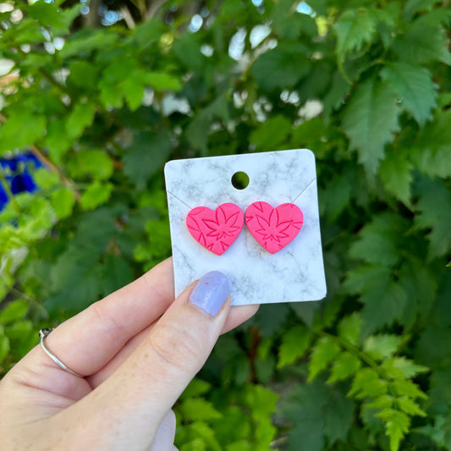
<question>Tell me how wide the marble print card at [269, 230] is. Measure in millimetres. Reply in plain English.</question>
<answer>Measured across, the marble print card at [269, 230] comes to 60 mm.</answer>
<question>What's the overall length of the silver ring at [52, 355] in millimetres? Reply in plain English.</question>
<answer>The object referred to as the silver ring at [52, 355] is roughly 20 mm long.</answer>
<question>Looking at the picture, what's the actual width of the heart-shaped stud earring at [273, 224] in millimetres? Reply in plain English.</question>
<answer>Measured across, the heart-shaped stud earring at [273, 224] comes to 17 mm.</answer>
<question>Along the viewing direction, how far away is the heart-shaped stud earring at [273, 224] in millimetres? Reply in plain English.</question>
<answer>The camera is separated from the heart-shaped stud earring at [273, 224] by 178 mm.</answer>
